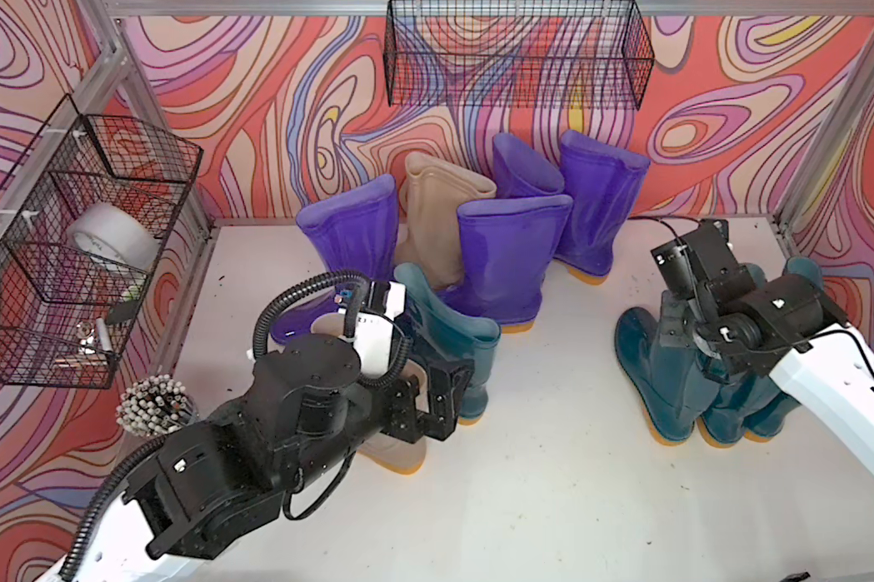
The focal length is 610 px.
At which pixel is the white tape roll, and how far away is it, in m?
(106, 231), 0.753 m
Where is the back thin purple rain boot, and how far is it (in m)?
(522, 171), 0.988 m
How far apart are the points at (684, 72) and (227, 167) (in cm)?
84.4
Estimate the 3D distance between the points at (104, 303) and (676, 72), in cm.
93.1
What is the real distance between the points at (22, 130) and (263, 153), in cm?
41.9
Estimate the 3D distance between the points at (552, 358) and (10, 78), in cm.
84.8
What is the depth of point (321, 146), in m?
1.137
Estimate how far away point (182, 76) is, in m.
1.013
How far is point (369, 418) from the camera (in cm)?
56.9
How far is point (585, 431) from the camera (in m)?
0.939
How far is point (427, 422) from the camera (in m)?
0.544
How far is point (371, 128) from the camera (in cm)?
110.4
